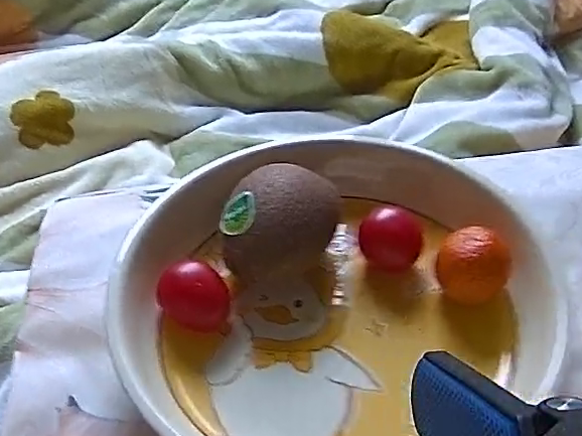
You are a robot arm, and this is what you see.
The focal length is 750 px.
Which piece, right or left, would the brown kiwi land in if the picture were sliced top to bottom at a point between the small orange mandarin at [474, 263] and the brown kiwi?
Left.

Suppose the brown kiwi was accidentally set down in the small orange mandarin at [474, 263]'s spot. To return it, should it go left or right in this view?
Left.

